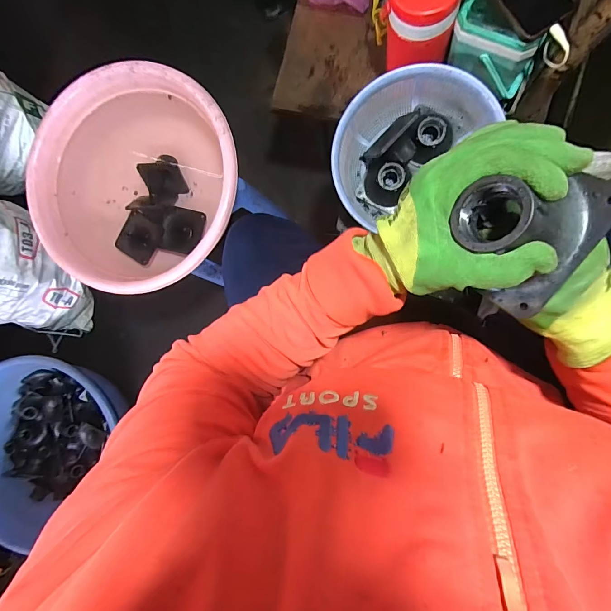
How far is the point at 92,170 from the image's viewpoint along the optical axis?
29.75 inches

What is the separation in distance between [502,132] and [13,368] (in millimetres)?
1569

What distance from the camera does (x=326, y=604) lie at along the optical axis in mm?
134

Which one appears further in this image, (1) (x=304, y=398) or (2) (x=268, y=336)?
(2) (x=268, y=336)

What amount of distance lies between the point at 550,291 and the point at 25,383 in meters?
1.61

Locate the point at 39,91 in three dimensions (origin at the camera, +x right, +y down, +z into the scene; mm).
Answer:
(-1031, -831, 1364)

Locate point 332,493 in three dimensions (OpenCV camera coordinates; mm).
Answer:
(13, 90, 169)

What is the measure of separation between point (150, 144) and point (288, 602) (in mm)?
844

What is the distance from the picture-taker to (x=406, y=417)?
21.2 cm

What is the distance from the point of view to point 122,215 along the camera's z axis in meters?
0.78

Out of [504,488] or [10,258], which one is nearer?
[504,488]

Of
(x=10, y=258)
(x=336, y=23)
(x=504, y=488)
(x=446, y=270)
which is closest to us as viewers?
(x=504, y=488)

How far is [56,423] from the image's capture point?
131.4 centimetres

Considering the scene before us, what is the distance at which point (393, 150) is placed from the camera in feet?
1.93

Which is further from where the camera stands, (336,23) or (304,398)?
(336,23)

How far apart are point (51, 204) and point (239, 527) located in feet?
2.70

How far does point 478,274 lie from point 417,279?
1.52 inches

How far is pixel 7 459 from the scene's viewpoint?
1.27m

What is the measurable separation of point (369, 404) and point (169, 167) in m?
0.70

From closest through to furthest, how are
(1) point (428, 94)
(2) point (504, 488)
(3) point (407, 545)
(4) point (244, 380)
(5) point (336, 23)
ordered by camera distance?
(3) point (407, 545) → (2) point (504, 488) → (4) point (244, 380) → (1) point (428, 94) → (5) point (336, 23)

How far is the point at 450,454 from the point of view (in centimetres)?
19.4

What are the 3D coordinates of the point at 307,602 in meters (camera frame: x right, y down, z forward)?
(0.001, 0.113, 0.134)

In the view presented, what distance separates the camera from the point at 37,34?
4.285 feet
